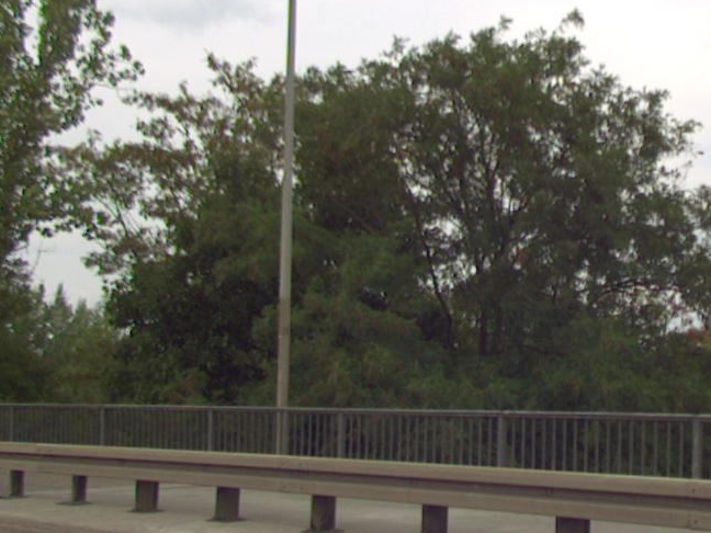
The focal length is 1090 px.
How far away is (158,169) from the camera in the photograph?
24.1 meters

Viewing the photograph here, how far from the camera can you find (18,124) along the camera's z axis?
20805 mm

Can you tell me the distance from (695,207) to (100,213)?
11.0 metres

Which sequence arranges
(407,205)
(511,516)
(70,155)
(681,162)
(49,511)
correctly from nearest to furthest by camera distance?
(511,516) → (49,511) → (407,205) → (681,162) → (70,155)

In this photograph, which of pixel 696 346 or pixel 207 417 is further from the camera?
pixel 696 346

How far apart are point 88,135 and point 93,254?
9.51 ft

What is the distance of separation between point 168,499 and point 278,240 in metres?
5.94

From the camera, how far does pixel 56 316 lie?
62.6 meters

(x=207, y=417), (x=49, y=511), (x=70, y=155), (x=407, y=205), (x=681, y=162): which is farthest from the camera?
(x=70, y=155)

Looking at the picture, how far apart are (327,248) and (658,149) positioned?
7263 millimetres

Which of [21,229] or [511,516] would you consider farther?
[21,229]

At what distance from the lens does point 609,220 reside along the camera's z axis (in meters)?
17.8

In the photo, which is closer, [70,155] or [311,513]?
[311,513]

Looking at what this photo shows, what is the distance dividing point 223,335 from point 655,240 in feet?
27.1

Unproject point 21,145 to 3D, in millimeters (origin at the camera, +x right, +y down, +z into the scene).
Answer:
(-5984, -2112, 21301)

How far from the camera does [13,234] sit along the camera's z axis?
2148cm

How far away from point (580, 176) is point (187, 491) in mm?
8490

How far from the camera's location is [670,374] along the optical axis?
16.7 meters

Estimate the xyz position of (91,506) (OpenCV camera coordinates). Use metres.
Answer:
(-2.61, 2.34, 11.31)

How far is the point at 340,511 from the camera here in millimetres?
10000

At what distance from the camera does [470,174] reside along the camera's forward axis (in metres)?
17.8

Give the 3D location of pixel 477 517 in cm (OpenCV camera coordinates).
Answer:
(109, 217, 963)

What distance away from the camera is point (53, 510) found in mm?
11347
